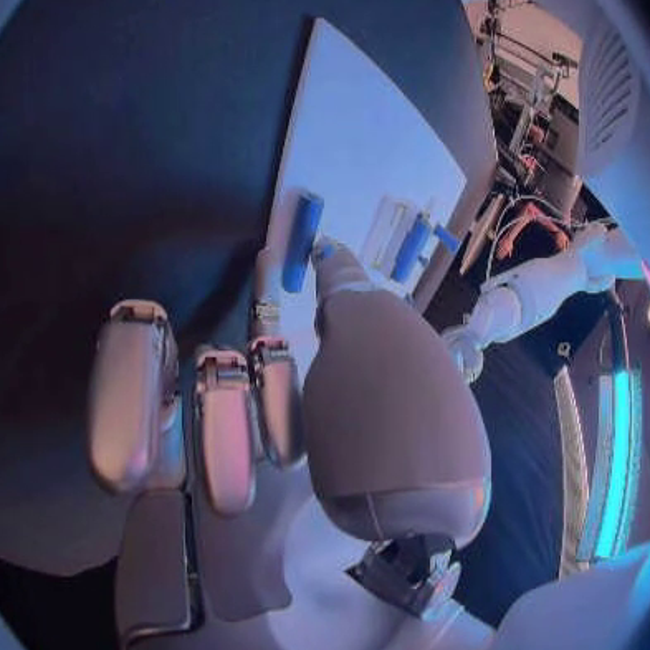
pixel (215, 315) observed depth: 125 mm
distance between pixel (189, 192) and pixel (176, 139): 20 mm
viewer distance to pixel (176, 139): 61 mm
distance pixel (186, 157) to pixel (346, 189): 103 mm
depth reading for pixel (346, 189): 142 mm
